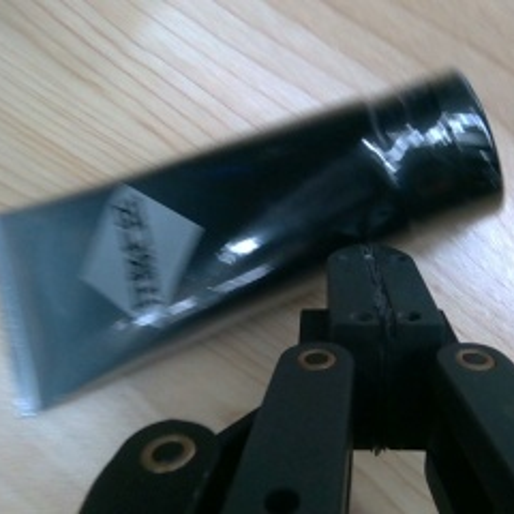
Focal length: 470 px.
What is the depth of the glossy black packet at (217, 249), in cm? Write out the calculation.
Actual size ≈ 12.7 cm
Edge pixels: (6, 316), (498, 162)
Size in the image = √((498 − 6)² + (316 − 162)²) = 516 px
Distance from the camera = focal length × actual size / size in the image = 470 × 12.7 / 516 = 11.6 cm
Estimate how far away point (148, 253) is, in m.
0.115
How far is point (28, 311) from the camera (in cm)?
11.7
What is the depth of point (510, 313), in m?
0.136
